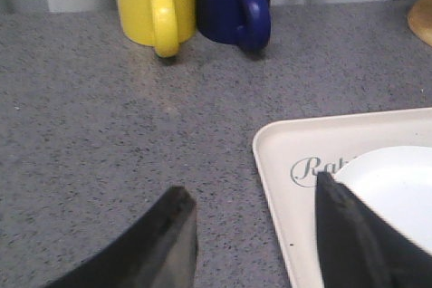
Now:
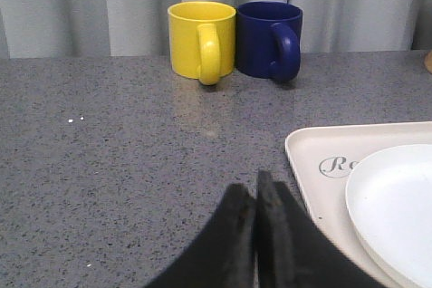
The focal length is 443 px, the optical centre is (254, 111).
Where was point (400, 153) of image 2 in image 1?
[380, 157]
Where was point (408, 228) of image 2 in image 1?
hidden
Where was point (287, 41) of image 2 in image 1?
[255, 6]
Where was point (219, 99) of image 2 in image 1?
[179, 75]
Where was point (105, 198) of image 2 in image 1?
[45, 228]
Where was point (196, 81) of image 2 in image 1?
[152, 49]
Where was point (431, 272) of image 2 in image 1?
out of view
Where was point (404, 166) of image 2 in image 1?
[383, 171]
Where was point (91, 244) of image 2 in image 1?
out of view
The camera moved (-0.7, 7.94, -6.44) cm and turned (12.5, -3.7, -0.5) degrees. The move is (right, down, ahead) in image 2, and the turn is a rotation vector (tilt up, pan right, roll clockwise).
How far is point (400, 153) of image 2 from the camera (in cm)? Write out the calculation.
Match in image 1: (380, 157)
Lens distortion: small
With the camera's turn undone = (380, 157) rotated by (-12.5, 3.7, 0.5) degrees = (418, 262)
Disparity in y = 262 - 153 = 109 px
Pixels from centre = 262 - 111 = 151 px
Depth = (focal length · move down - pixels from centre · move ahead) / disparity = (443 · 7.94 - 151 · (-6.44)) / 109 = (3517.42 - (-972.44)) / 109 = 4489.86 / 109 = 41.2 cm
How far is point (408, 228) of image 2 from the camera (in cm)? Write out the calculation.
Match in image 1: hidden, so can't triangulate
Depth ≈ 34.8 cm
